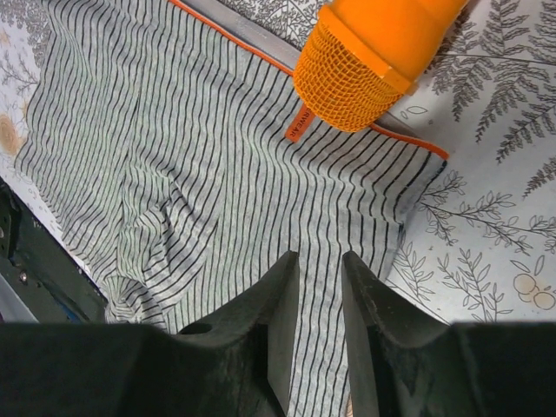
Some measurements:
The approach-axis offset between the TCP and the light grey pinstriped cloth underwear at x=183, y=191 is 0.10 meters.
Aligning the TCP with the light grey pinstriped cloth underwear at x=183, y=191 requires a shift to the left.
